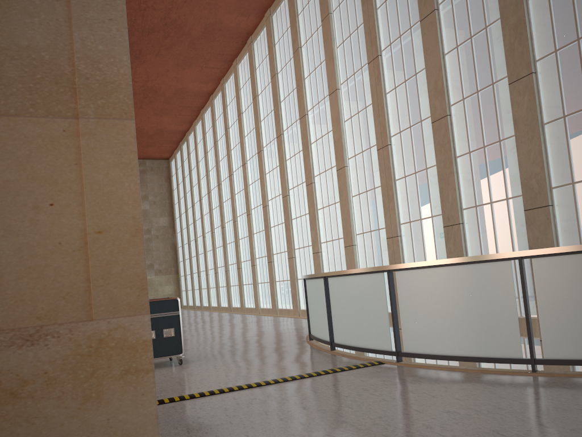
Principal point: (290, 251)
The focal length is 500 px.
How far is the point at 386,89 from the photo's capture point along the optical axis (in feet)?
63.1

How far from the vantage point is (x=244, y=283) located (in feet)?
121

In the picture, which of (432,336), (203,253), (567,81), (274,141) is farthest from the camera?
(203,253)

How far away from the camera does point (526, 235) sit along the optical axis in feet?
45.3

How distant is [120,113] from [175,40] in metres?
29.2

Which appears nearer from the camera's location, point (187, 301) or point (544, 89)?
point (544, 89)

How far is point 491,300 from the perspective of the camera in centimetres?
762

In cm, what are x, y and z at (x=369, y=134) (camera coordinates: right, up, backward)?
(321, 479, -2052)

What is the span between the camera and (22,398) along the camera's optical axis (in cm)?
472

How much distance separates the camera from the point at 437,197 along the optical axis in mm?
17013

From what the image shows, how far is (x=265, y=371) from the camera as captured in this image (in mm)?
9550

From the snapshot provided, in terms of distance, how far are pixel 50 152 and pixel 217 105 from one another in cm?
3695

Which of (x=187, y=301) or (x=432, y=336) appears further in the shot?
(x=187, y=301)

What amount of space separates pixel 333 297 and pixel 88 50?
7.18m

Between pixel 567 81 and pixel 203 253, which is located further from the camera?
pixel 203 253

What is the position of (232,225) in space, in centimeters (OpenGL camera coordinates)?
(-447, 198, -3857)

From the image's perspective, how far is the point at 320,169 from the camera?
24.6m

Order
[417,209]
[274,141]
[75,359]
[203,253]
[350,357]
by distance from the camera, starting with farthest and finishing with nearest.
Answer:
1. [203,253]
2. [274,141]
3. [417,209]
4. [350,357]
5. [75,359]

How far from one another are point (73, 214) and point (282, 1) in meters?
26.0

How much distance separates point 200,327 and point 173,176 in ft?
130

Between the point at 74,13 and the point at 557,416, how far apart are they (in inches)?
257

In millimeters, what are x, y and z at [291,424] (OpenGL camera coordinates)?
(3, -2007, -5832)

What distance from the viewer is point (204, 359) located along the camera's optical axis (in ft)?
39.0
